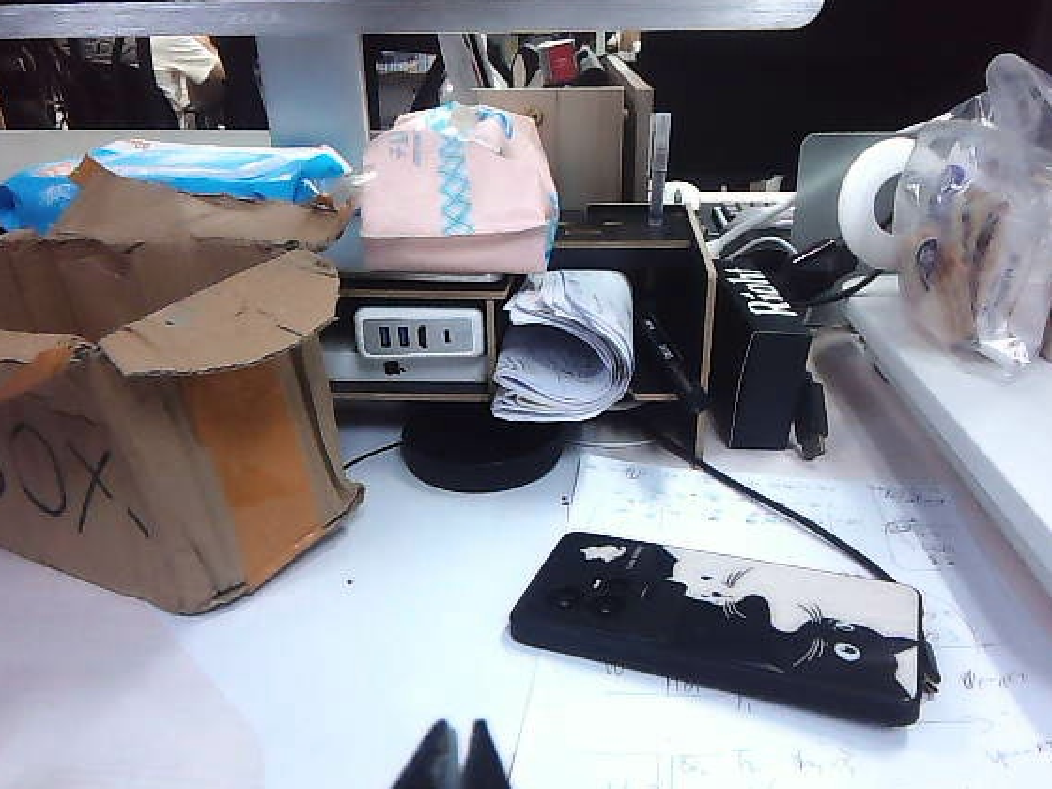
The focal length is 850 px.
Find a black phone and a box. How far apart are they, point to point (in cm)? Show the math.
Black phone: pixel (825, 641), depth ≈ 34.9 cm
Box: pixel (141, 440), depth ≈ 35.2 cm
Offset across the image ≈ 29.1 cm
Depth offset = 35.2 - 34.9 = 0.3 cm
Total distance = sqrt(offset across the image^2 + depth offset^2) = sqrt(29.1^2 + 0.3^2) = 29.1 cm
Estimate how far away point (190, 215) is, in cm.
46.5
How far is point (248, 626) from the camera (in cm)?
38.7
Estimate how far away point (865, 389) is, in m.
0.628
